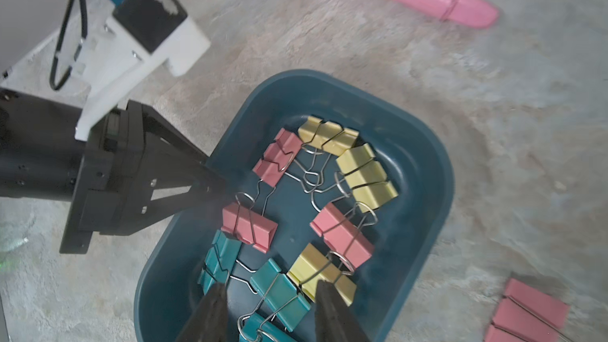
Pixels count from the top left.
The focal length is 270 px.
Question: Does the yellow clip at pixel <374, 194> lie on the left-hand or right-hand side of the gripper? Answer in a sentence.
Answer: For alignment with the yellow clip at pixel <374, 194>, the direction of travel is right.

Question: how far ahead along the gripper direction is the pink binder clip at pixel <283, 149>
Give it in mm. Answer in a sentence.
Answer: In the gripper's forward direction, the gap from the tips to the pink binder clip at pixel <283, 149> measures 160 mm.

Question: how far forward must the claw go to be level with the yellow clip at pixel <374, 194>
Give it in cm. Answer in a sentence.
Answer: Along where the gripper points, the separation between its tips and the yellow clip at pixel <374, 194> is 11.6 cm.

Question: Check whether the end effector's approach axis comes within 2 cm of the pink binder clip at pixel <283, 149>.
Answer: No.

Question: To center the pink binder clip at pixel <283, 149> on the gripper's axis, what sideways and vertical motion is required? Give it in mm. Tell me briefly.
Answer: You'd move 10 mm to the right and 32 mm down.

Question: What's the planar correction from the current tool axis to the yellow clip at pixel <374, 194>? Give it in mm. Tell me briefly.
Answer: You'd move 83 mm to the right and 47 mm down.

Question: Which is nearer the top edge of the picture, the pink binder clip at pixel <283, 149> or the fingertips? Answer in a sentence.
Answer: The pink binder clip at pixel <283, 149> is closer to the top edge than the fingertips.

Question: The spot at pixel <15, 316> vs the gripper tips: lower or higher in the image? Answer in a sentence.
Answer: The spot at pixel <15, 316> is lower in the image.

